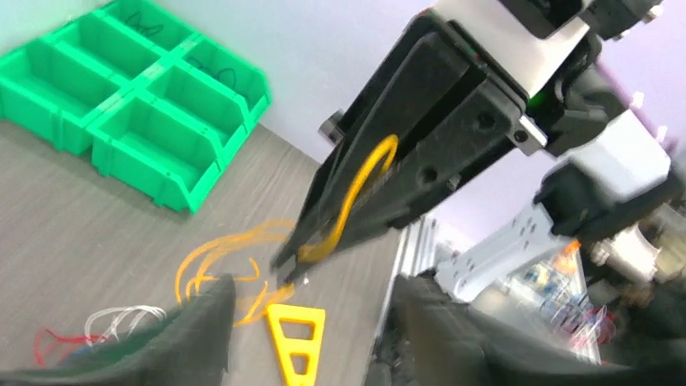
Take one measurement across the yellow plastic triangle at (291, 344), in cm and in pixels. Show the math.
Real size ≈ 11.9 cm
Edges: (286, 385), (297, 306)
Apparent size = √((297 − 286)² + (385 − 306)²) = 80 px
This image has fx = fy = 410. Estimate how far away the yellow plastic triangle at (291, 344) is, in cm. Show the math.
Depth = focal length × real size ÷ apparent size = 410 × 11.9 ÷ 80 = 61.0 cm
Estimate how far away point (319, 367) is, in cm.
62.6
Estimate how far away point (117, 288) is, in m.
0.54
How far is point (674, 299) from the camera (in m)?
2.00
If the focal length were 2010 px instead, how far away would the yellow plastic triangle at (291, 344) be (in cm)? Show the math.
Depth = focal length × real size ÷ apparent size = 2010 × 11.9 ÷ 80 = 299.0 cm
